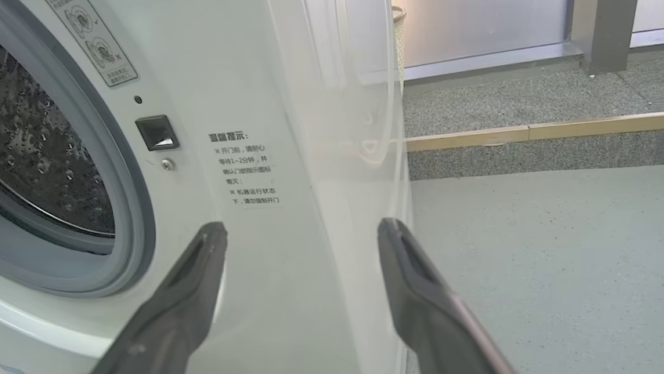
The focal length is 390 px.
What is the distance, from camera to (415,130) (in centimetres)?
92.6

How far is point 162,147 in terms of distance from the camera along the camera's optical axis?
23.4 centimetres

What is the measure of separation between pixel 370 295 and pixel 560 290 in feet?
1.528

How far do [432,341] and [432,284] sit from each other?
0.013m

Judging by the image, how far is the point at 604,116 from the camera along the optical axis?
2.703 feet

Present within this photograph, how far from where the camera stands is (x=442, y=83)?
1.082 meters

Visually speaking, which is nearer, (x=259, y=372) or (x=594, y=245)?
(x=259, y=372)

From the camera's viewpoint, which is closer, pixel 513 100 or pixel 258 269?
pixel 258 269

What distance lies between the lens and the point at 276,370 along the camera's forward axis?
33.4cm

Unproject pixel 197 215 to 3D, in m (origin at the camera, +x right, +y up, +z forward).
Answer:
(-0.095, -0.020, 0.267)

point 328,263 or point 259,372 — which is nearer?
point 328,263

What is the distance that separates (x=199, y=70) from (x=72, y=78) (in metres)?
0.103

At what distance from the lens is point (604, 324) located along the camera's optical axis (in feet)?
1.938

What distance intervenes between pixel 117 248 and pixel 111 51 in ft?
0.582

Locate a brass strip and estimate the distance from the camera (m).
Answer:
[602, 125], 0.818 m

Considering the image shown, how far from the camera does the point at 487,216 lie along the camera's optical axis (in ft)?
2.677

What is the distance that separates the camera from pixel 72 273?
387mm

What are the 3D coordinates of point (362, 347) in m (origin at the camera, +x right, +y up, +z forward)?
(0.023, -0.123, 0.300)

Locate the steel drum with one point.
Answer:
(13,123)
